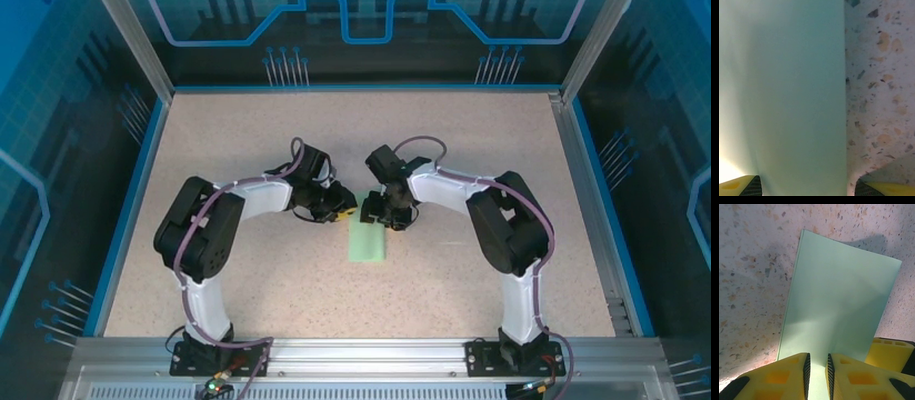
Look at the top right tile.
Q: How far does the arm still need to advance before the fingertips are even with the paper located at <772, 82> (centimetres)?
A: 0.8 centimetres
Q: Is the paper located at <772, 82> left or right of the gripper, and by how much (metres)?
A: 0.016 metres to the left
